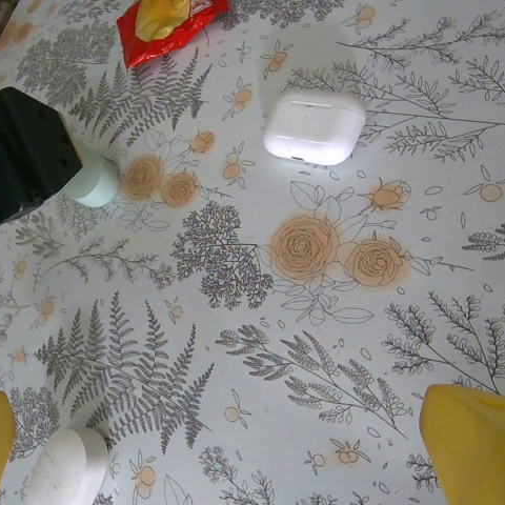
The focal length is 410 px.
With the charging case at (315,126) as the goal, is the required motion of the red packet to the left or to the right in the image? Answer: Right
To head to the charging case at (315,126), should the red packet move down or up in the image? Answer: Down
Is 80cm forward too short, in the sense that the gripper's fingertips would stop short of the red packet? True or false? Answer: False
